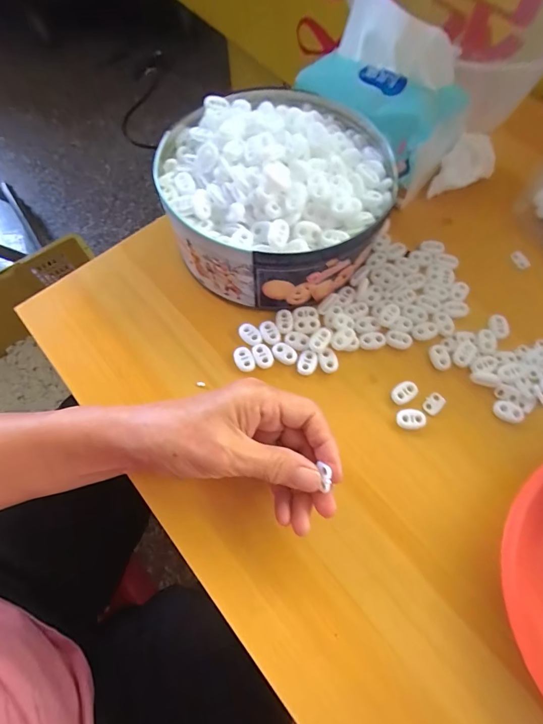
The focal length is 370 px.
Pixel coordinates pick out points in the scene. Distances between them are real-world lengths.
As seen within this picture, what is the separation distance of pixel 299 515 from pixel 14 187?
1253 millimetres

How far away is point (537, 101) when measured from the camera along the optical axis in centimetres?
46.0

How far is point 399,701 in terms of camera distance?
0.230 metres

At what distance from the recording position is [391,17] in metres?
0.295

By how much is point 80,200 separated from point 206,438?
43.19 inches

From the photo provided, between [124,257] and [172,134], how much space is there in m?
0.120

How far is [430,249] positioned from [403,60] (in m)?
0.157

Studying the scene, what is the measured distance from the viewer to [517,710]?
0.228m

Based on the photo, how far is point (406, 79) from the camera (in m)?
0.314

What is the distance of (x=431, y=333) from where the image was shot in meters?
0.317

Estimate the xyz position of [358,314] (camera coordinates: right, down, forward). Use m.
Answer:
(0.076, -0.042, 0.325)

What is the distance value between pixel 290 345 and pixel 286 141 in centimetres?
16.3

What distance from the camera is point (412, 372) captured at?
30.8 centimetres

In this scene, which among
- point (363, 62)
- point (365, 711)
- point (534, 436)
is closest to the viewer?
point (365, 711)

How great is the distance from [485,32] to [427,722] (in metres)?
0.700

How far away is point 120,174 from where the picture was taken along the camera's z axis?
1106mm

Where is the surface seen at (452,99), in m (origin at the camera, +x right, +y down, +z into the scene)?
(0.155, -0.224, 0.314)

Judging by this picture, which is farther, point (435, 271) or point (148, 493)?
point (435, 271)

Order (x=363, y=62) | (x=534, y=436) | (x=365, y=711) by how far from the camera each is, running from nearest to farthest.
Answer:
(x=365, y=711)
(x=534, y=436)
(x=363, y=62)

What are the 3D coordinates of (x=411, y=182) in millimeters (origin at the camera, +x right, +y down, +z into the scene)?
(132, -170, 348)

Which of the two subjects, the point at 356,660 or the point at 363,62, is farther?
the point at 363,62

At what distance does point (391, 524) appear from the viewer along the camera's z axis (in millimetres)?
275

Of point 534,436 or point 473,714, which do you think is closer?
point 473,714
